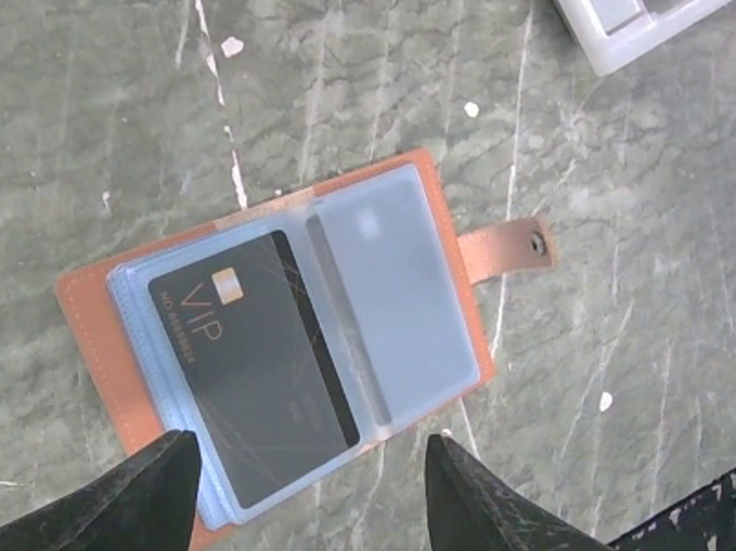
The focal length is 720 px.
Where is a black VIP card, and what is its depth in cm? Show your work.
Location: (238, 316)
Edge pixels: (213, 255), (306, 474)
Span in pixels = √((306 − 213)² + (474 − 255)²) = 238 px
Real span ≈ 8.4 cm
Distance = focal length × real span / span in pixels = 720 × 8.4 / 238 = 25.4 cm
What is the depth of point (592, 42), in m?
0.307
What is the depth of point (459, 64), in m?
0.308
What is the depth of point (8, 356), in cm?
22.1
